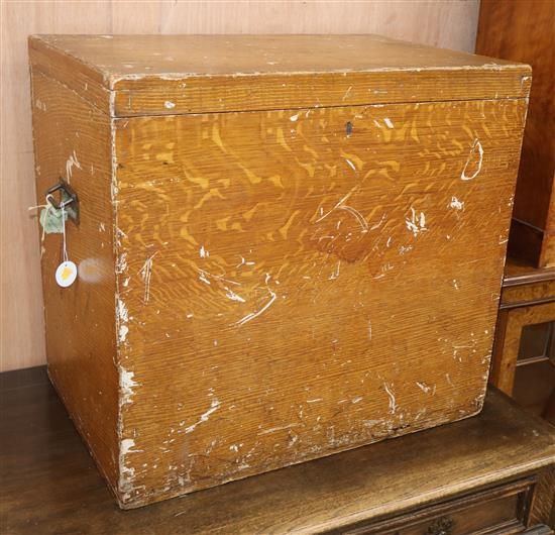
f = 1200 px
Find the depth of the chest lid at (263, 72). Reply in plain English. Approximately 159 cm.
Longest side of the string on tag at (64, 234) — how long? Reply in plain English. I'd put the string on tag at (64, 234) at 8 cm.
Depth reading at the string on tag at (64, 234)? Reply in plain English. I'd say 175 cm.
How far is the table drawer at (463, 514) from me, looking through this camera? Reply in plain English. Looks like 190 cm.
